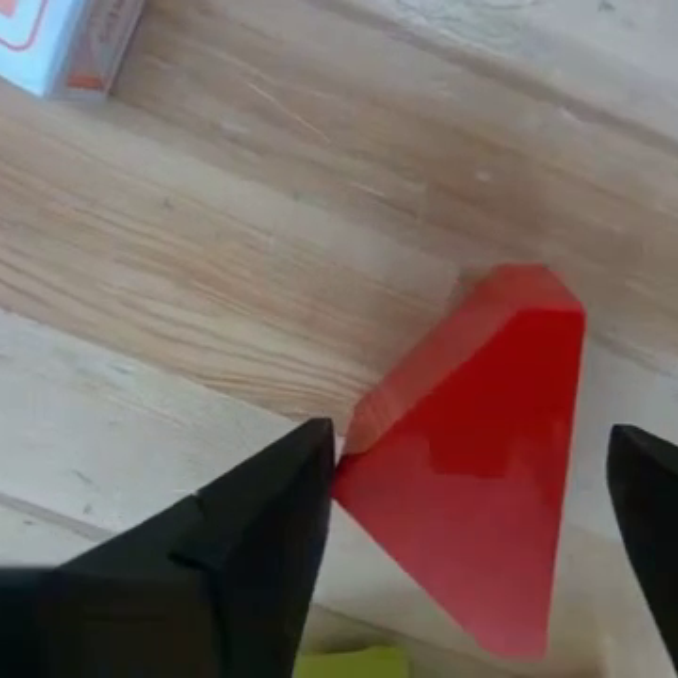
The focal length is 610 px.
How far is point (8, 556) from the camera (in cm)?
14.4
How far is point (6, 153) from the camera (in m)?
0.115
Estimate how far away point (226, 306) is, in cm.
12.3
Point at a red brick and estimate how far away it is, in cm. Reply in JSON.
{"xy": [475, 452], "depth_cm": 9.9}
